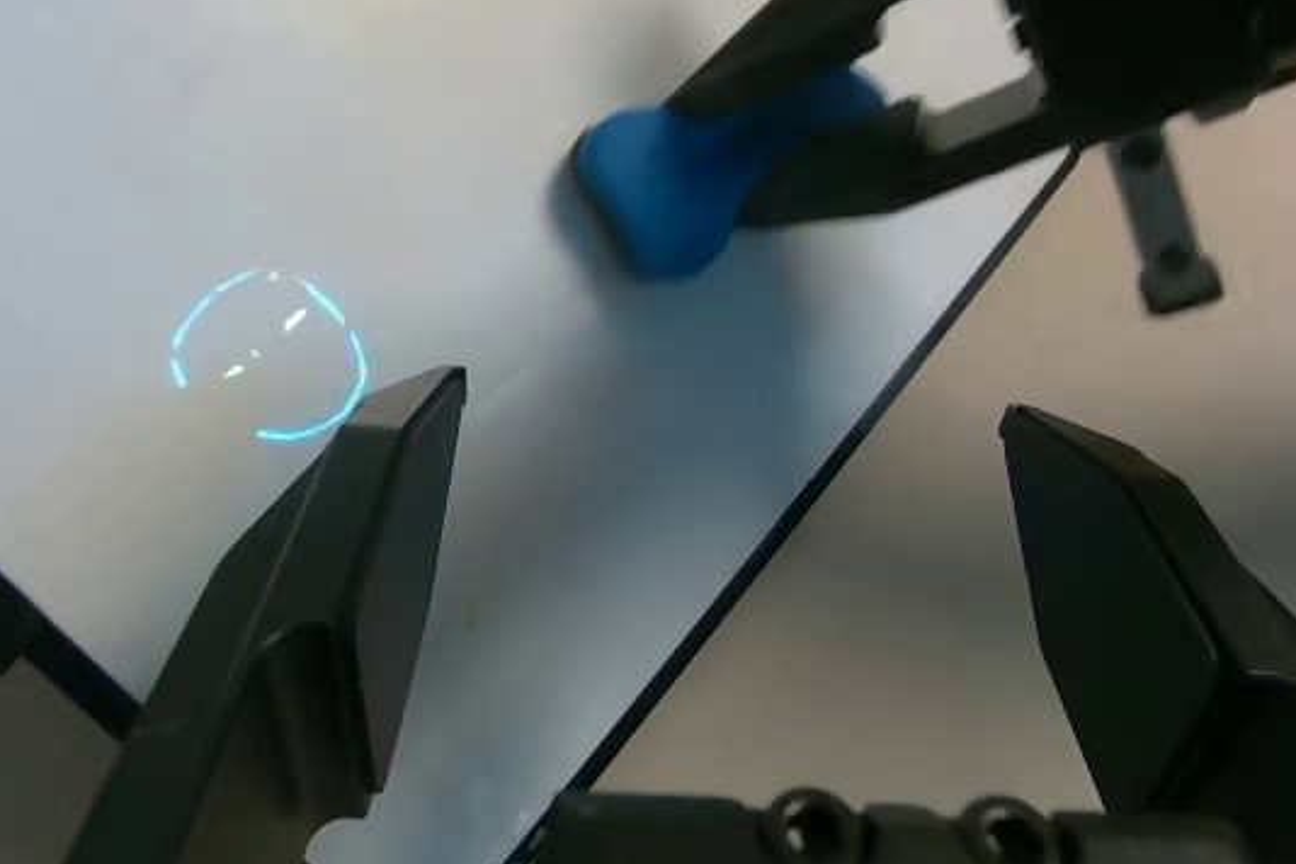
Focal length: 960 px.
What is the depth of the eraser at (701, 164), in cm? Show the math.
True size ≈ 6.6 cm
Endpoints: (604, 225), (852, 71)
Apparent size = √((852 − 604)² + (225 − 71)²) = 292 px
Distance from the camera = focal length × true size / apparent size = 960 × 6.6 / 292 = 21.7 cm
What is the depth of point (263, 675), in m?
0.075
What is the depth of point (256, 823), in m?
0.073
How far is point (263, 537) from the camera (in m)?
0.087
